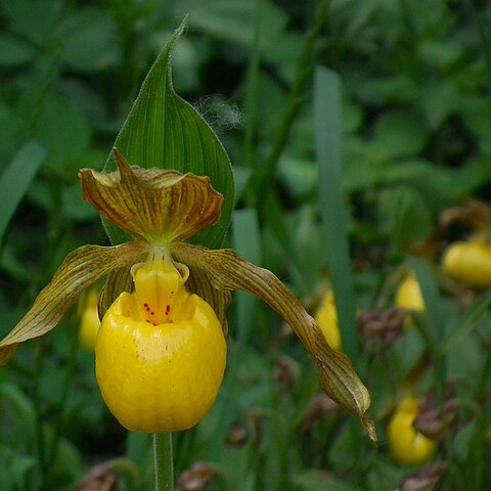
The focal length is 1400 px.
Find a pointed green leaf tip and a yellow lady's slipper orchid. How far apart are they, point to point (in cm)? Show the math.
Pointed green leaf tip: pixel (174, 142), depth: about 34.3 cm
Yellow lady's slipper orchid: pixel (161, 307), depth: about 34.9 cm
Difference across the image: about 4.1 cm
Depth difference = 34.9 - 34.3 = 0.6 cm
Total distance = sqrt(difference across the image^2 + depth difference^2) = sqrt(4.1^2 + 0.6^2) = 4.1 cm
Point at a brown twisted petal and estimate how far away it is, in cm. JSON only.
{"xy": [40, 313], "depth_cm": 34.5}
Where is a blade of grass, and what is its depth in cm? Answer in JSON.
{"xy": [335, 202], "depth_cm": 41.1}
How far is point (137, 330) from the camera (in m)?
0.330
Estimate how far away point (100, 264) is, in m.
0.350
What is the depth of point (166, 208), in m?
0.338
